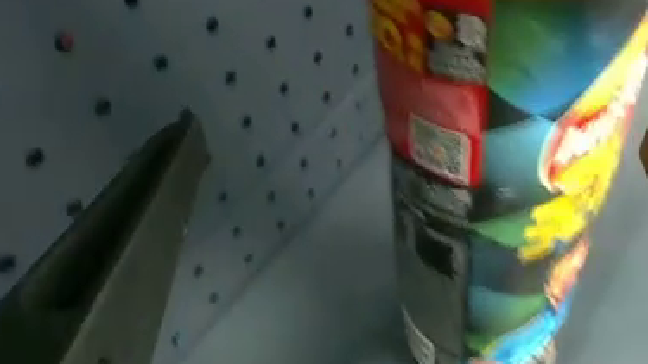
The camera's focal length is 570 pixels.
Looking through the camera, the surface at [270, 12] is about 23.1 centimetres away.
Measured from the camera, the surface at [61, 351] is 7.5 centimetres away.
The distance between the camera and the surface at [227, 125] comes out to 23.5 centimetres.
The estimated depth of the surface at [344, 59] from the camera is 28.6 centimetres.
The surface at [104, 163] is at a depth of 19.9 centimetres.
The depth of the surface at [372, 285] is 27.7 centimetres.
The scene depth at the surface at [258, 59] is 23.5 centimetres.
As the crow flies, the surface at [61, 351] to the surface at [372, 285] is 21.2 centimetres.
